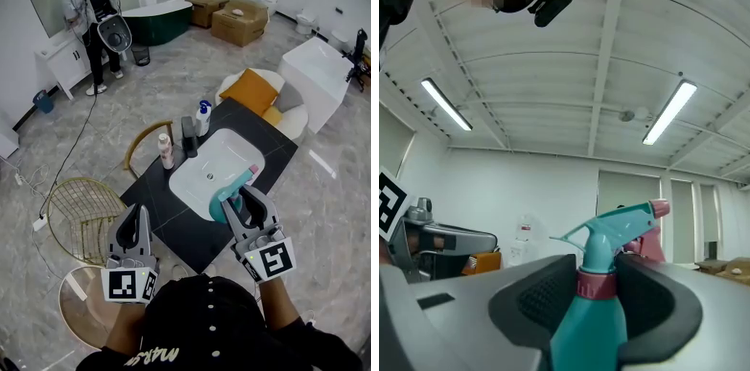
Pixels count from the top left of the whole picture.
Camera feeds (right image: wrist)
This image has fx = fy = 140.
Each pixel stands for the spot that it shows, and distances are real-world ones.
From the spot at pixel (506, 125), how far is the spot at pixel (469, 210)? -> ~1.95 m
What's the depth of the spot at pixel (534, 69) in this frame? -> ~1.49 m
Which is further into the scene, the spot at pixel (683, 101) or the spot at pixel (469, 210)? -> the spot at pixel (469, 210)
